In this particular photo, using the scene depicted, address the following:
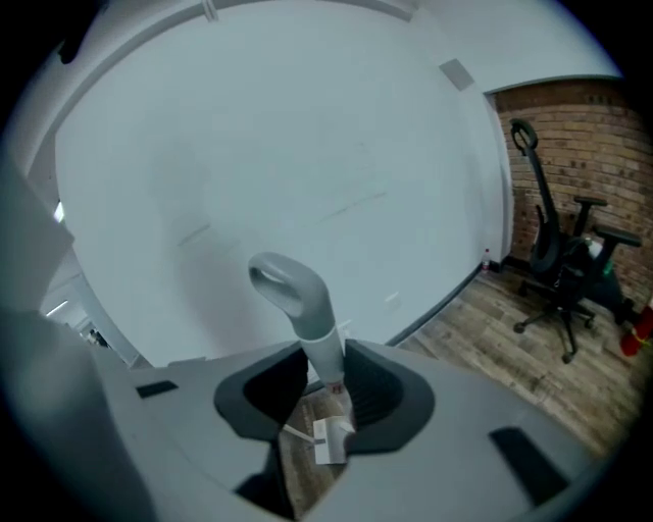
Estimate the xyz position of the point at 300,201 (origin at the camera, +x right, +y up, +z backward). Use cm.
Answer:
(-9.0, 20.0, -48.5)

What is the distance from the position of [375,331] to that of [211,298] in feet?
2.559

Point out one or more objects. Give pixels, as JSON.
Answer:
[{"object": "small white scrap", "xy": [328, 440]}, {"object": "broom handle", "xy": [305, 305]}]

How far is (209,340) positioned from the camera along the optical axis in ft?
1.669

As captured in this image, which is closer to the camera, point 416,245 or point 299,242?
point 299,242

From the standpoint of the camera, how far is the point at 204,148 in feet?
1.103

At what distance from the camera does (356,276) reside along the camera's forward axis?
0.631 meters

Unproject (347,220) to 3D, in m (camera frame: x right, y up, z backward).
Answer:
(0.072, 0.152, -0.552)

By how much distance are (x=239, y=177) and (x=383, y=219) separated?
541mm

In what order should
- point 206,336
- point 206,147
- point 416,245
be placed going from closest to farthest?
point 206,147, point 206,336, point 416,245

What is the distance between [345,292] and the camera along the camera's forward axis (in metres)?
0.636

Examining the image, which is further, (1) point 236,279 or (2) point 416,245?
(2) point 416,245

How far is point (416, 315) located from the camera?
0.853m

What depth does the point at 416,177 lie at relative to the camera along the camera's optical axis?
59.0 centimetres

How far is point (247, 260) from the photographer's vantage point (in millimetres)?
486

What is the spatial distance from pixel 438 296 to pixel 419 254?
40.3 centimetres

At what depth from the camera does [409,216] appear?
2.071 feet

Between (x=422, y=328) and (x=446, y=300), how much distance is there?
0.270m
